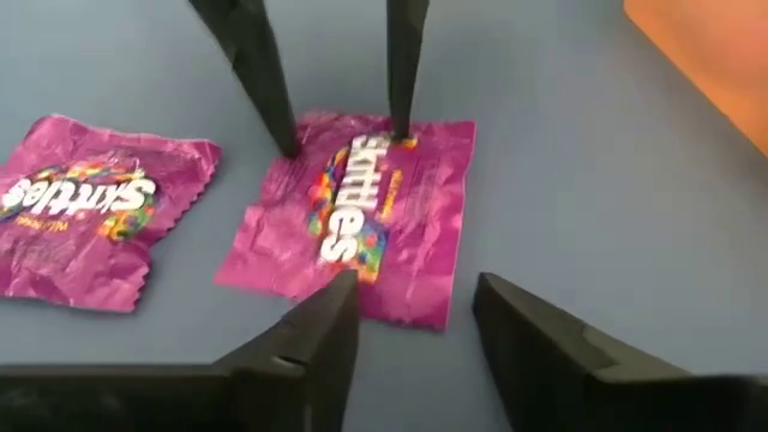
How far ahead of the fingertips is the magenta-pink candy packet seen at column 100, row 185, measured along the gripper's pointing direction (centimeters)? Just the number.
3.5
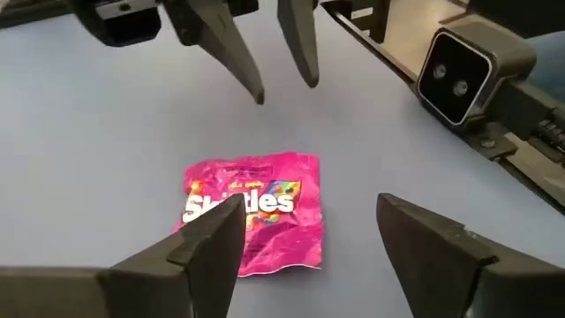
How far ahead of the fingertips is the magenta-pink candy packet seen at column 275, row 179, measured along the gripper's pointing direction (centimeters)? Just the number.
5.0
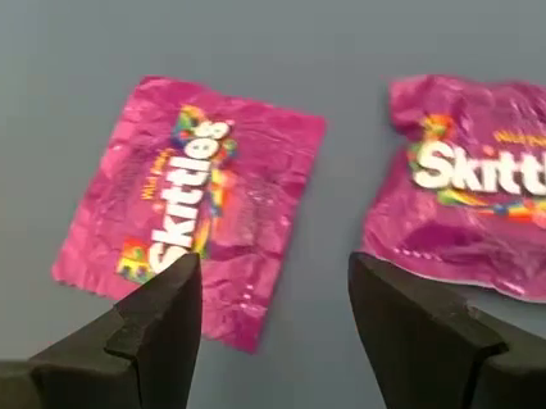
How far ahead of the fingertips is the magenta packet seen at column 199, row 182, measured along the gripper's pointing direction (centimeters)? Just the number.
3.8
